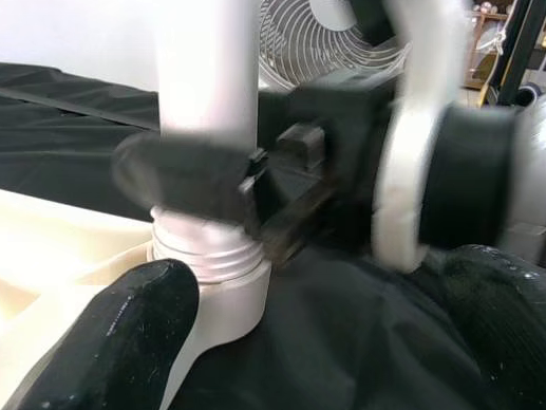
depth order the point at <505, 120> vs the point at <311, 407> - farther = The point at <311, 407>.
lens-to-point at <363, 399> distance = 18 centimetres.
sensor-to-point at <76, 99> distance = 46 centimetres.
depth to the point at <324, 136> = 12 centimetres.
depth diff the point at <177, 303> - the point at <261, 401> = -8 centimetres.
